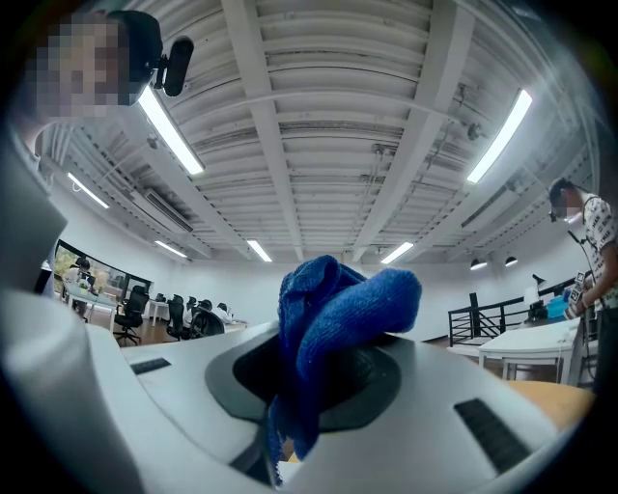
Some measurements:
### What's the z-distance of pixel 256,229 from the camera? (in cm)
329

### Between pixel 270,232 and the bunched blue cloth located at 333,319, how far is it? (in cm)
345

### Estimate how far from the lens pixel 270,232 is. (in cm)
338

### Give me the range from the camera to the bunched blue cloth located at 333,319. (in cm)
7

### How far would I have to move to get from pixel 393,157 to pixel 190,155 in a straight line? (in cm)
225

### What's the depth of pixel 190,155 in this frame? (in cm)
101

